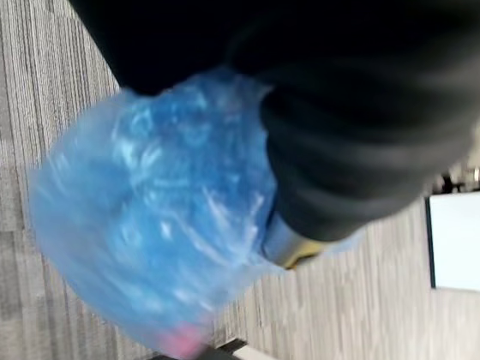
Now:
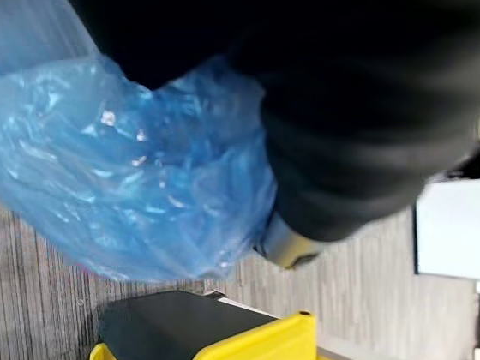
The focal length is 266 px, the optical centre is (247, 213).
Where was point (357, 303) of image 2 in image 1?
[375, 326]
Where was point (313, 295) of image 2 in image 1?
[332, 326]
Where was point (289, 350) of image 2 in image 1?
out of view
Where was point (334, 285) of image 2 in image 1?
[352, 312]
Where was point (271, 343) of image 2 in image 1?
out of view
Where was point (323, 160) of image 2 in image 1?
on the gripper
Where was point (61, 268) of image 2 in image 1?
[93, 339]
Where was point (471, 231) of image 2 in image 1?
out of view
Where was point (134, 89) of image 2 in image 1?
out of view
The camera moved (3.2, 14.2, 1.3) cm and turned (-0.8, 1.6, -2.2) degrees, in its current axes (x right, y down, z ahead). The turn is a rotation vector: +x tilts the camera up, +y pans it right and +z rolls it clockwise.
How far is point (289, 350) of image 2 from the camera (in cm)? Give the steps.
Same point in image 1: out of view, so can't triangulate
Depth by eye ≈ 45.1 cm
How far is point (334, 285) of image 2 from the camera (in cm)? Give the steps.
Same point in image 1: (352, 312)
Lens distortion: small
With the camera's turn undone = (352, 312) rotated by (0.8, -1.6, 2.2) degrees = (339, 311)
Parallax in y = 311 − 285 = 26 px
Pixels from centre = 311 − 213 = 98 px
Depth = (focal length × move down − pixels from centre × move ahead) ÷ parallax = (266 × 14.2 − 98 × 1.3) ÷ 26 = (3777.2 − 127.4) ÷ 26 = 3649.8 ÷ 26 = 140.4 cm
